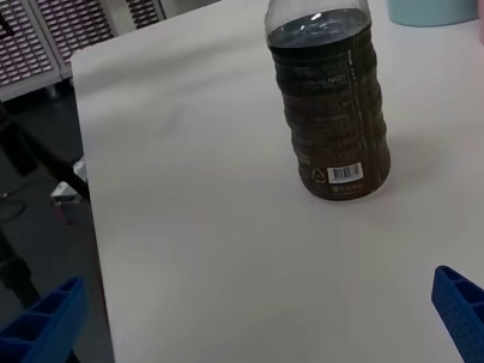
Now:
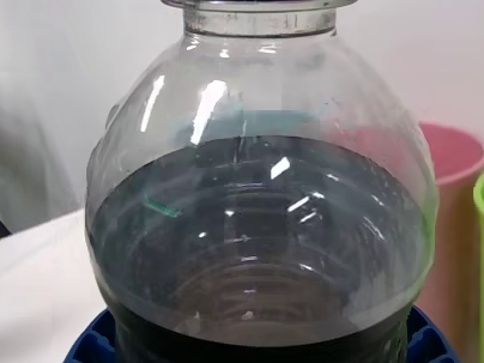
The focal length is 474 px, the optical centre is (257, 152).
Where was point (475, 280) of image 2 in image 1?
out of view
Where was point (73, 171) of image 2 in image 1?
out of view
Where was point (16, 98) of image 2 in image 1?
out of view
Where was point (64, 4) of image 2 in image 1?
out of view
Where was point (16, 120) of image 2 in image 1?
out of view
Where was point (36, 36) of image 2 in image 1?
out of view
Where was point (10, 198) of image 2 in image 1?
hidden
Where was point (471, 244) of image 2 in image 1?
out of view
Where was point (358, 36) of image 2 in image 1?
out of view
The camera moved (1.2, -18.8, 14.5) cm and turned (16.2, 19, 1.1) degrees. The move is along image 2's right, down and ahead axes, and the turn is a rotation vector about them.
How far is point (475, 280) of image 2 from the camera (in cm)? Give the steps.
Match in image 1: out of view, so can't triangulate
Depth by eye ≈ 32.9 cm
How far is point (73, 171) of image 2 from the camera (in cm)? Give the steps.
Match in image 1: out of view, so can't triangulate
Depth by eye ≈ 140.4 cm
